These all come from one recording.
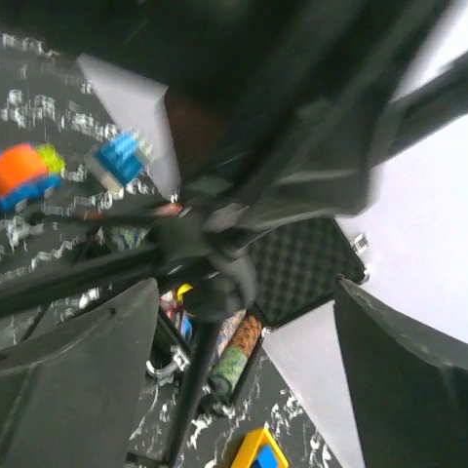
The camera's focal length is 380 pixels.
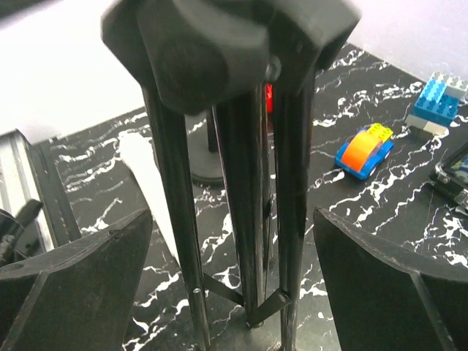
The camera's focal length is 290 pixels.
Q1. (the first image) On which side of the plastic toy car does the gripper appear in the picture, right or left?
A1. Right.

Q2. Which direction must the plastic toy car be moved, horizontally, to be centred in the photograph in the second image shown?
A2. Left.

